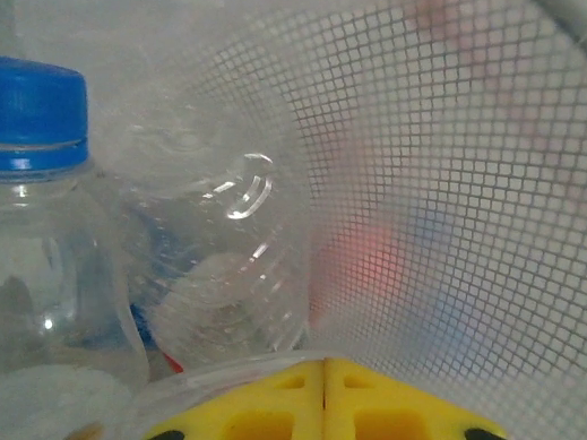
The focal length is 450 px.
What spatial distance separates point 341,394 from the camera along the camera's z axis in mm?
73

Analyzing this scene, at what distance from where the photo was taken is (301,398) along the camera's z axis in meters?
0.07

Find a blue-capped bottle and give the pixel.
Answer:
[17,241]

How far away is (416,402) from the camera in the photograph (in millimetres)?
70

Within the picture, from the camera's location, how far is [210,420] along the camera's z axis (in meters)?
0.07

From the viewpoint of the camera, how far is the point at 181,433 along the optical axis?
64mm
